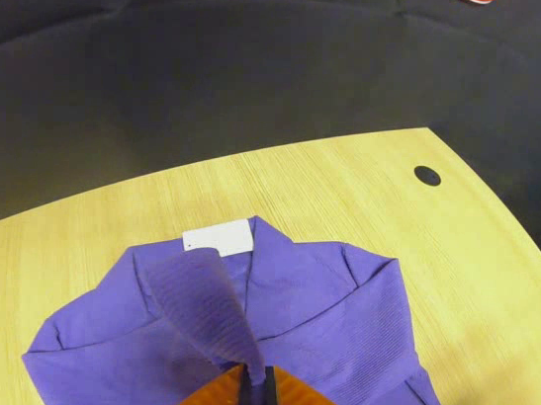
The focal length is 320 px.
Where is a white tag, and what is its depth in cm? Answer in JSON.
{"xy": [218, 237], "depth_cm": 41.2}
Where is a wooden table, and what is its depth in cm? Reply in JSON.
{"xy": [22, 250], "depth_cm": 40.4}
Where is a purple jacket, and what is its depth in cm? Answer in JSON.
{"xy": [319, 319], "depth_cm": 35.0}
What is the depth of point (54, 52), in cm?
21.3
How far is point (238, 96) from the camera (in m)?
0.37
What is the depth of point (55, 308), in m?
0.35
